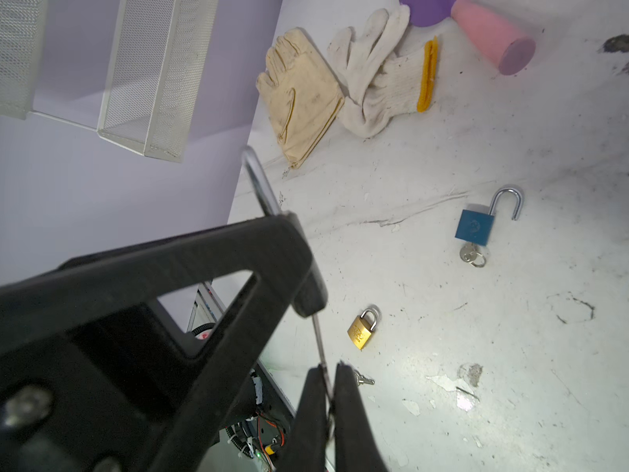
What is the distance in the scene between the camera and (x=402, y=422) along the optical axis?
258 mm

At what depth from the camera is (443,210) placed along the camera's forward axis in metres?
0.247

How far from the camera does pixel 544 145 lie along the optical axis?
19.4 cm

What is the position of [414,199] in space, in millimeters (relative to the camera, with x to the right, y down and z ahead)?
(104, -36, 270)

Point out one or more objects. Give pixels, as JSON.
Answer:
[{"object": "key", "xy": [361, 379]}]

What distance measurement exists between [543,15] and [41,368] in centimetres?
34.1

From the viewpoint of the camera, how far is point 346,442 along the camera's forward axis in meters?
0.063

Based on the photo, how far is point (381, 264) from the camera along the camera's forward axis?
29.2 cm

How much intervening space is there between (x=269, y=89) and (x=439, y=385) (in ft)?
1.628

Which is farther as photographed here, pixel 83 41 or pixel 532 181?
pixel 83 41

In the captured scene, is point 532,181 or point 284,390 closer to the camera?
point 532,181

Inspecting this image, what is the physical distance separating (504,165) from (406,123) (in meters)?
0.111

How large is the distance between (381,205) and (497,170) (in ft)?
0.382

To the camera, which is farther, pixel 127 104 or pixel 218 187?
pixel 218 187

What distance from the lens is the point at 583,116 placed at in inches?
7.03

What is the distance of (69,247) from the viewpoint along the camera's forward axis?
480mm

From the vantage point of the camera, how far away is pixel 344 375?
0.280 feet

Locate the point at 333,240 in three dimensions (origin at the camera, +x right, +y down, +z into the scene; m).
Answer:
(0.026, 0.004, 0.349)
